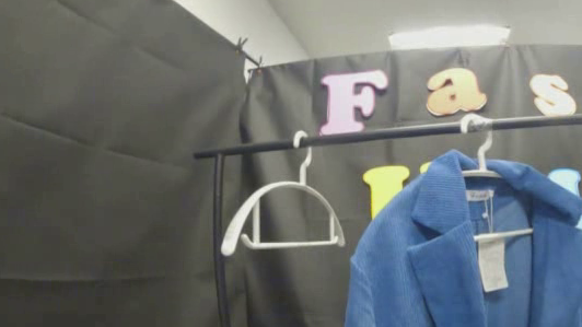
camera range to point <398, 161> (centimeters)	116
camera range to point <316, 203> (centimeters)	121
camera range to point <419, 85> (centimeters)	129
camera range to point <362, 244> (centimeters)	36
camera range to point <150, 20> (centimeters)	114
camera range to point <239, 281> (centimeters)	115
